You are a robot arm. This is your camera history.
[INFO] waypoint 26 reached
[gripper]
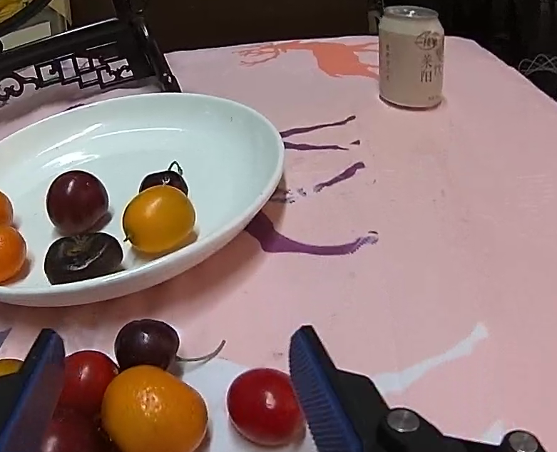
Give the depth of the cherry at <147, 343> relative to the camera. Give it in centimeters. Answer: That's 16.8 cm.
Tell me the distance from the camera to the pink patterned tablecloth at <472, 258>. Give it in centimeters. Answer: 23.1 cm from the camera.
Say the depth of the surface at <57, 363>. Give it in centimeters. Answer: It's about 10.0 cm away.
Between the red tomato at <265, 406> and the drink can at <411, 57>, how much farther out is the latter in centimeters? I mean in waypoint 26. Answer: Roughly 21.5 cm farther from the camera.
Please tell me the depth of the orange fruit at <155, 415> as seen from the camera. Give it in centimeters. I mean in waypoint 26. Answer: That's 13.6 cm.
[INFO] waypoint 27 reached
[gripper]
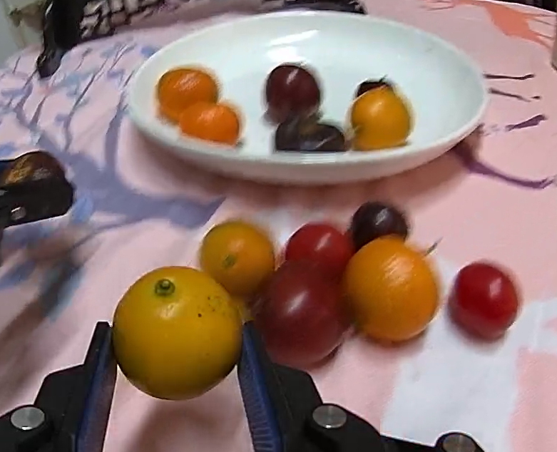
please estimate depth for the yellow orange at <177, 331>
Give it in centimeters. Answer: It's 10.0 cm away.
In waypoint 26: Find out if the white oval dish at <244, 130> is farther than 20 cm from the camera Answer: Yes.
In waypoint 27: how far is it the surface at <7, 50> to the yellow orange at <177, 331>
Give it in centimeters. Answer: The distance is about 149.6 cm.
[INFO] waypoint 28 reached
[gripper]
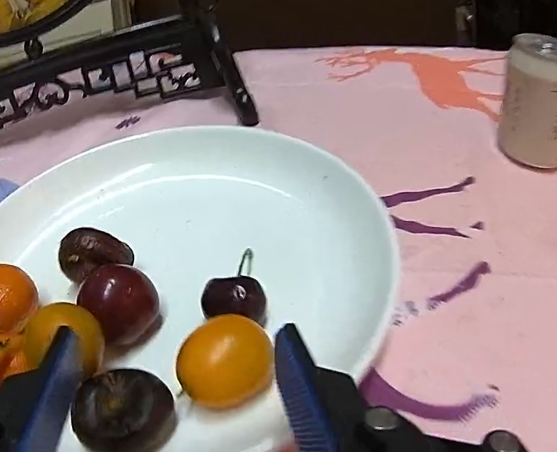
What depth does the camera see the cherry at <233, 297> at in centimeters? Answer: 19.4 cm from the camera.
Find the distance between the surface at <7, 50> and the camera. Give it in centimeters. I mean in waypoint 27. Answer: It's 116.6 cm away.
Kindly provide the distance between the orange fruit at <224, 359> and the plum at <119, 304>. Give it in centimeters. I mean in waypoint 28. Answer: roughly 6.0 cm
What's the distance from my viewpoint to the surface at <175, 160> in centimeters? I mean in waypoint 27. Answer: It's 27.5 cm away.
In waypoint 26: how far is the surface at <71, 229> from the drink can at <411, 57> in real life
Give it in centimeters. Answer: approx 31.6 cm
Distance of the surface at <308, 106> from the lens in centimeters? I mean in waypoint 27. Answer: Approximately 27.3 cm.
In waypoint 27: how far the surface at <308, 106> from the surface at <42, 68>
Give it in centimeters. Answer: It comes to 34.9 cm.
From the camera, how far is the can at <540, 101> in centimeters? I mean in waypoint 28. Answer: About 26.3 cm.
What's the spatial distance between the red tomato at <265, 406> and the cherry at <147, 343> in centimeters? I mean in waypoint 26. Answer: Best guess: 5.5 cm.
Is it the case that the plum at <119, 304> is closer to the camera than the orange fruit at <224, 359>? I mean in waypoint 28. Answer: No.
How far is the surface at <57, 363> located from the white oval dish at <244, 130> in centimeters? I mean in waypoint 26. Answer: It comes to 25.5 cm.
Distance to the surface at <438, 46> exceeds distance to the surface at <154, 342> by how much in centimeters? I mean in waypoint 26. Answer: Depth difference is 19.2 cm.
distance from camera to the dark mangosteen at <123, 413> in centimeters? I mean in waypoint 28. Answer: Roughly 14.8 cm from the viewpoint.
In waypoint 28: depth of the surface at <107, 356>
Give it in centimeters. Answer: About 19.7 cm from the camera.
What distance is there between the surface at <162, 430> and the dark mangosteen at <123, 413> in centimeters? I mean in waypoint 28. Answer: ~1.7 cm
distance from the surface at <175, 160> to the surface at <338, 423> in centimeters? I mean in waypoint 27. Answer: Somewhere around 22.8 cm.
